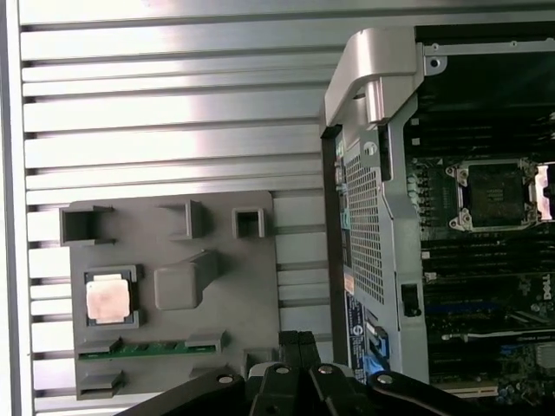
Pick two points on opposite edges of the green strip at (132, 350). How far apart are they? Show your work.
Physical size ≈ 12.6 cm
Opposite edges: (87, 353), (215, 346)
Size in pixels = √((215 - 87)² + (353 - 346)²) = 128 px
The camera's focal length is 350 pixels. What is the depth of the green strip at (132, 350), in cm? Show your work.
Depth = focal length × physical size / size in pixels = 350 × 12.6 / 128 = 34.5 cm
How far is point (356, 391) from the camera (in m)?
0.10
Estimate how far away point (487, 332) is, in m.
0.29
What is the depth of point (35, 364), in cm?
36.5
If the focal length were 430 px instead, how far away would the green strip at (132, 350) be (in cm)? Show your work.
Depth = focal length × physical size / size in pixels = 430 × 12.6 / 128 = 42.3 cm
